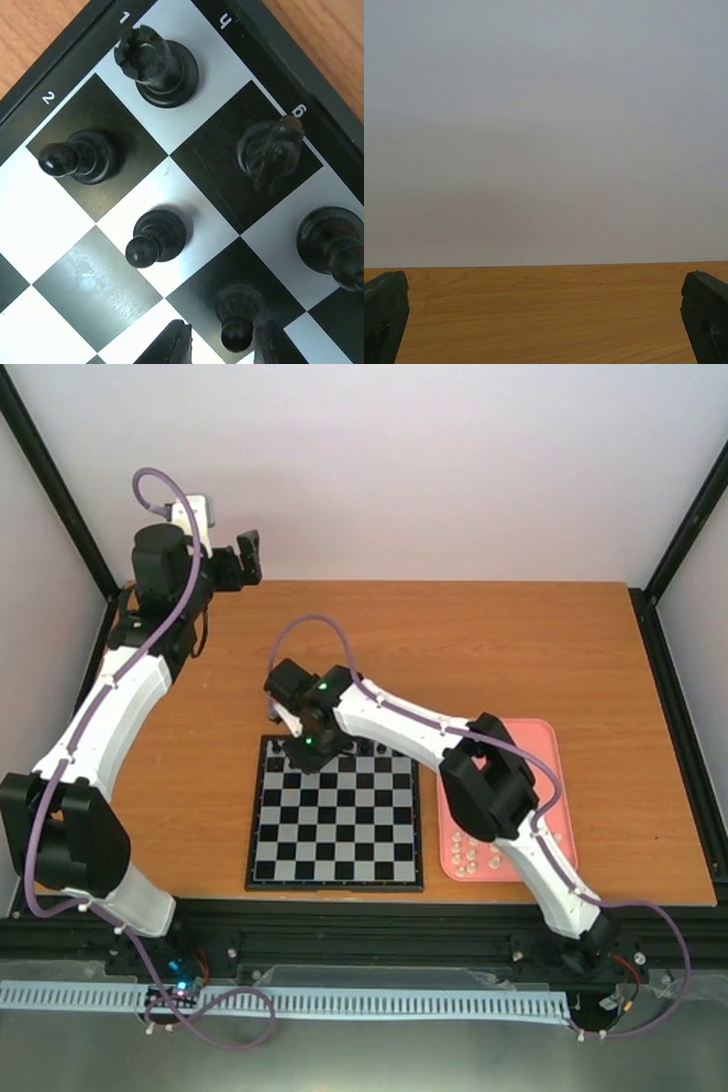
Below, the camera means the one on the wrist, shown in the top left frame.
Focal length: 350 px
(1) how far to strafe and how far to raise or lower to aim at the bishop at <337, 245>
(in metres)
Solution: Right by 0.026 meters, then up by 0.030 meters.
(2) Do you know how far the fingertips are from the rook at <154, 63>? (in metres)
Solution: Roughly 0.071 meters.
(3) Needed: the hand-frame displacement taking the fingertips to the board at <15, 225>. (in metres)
Solution: Left by 0.066 meters, then up by 0.021 meters, then forward by 0.025 meters.
(4) lateral offset of the knight at <269, 151> from the gripper fingers? (in metres)
Solution: Right by 0.008 meters.
